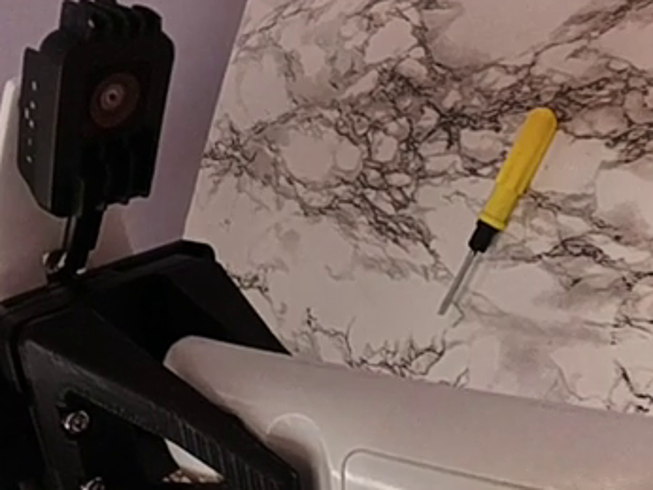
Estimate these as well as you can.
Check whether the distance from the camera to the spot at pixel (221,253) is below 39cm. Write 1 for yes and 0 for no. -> 0
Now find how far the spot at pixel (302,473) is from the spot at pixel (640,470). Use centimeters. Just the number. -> 7.1
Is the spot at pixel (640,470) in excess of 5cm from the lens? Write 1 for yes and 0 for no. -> 1
